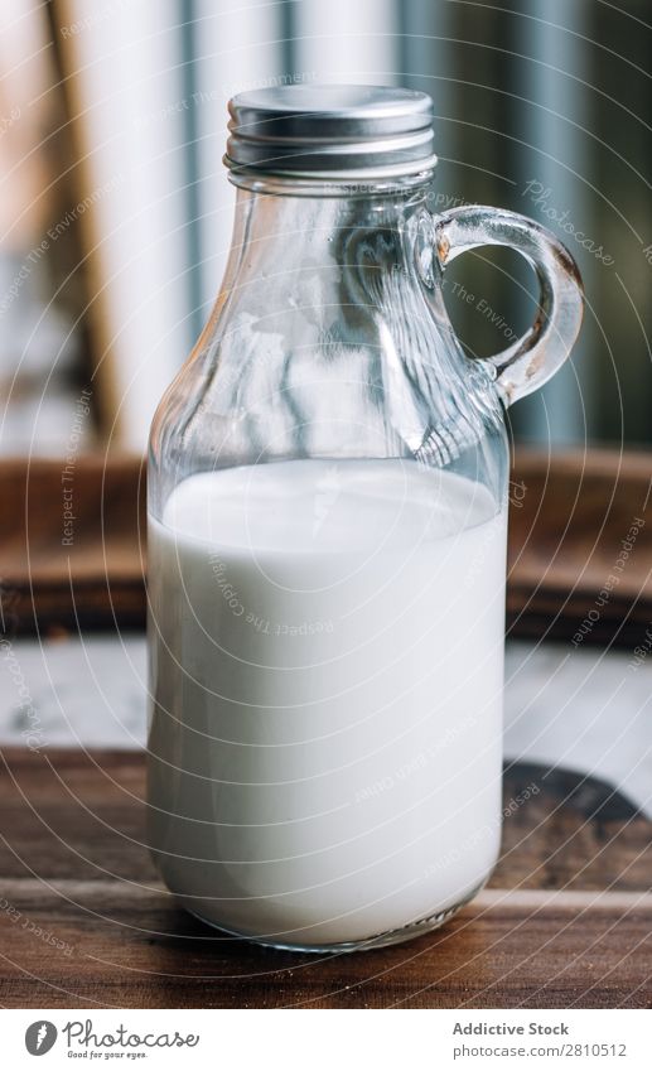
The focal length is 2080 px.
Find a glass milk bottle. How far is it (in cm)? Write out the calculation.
Location: (338, 540)
Opposite edges: (313, 944), (363, 92)
Apparent size = √((363 - 313)² + (944 - 92)²) = 853 px
True size ≈ 19.6 cm
Distance = focal length × true size / apparent size = 2080 × 19.6 / 853 = 47.8 cm
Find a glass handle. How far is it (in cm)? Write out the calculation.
Location: (551, 284)
Opposite edges: (483, 206), (556, 370)
Apparent size = √((556 - 483)² + (370 - 206)²) = 180 px
True size ≈ 4.3 cm
Distance = focal length × true size / apparent size = 2080 × 4.3 / 180 = 49.7 cm
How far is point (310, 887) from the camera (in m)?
0.473
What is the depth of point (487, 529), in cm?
48.2
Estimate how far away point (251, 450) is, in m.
0.493
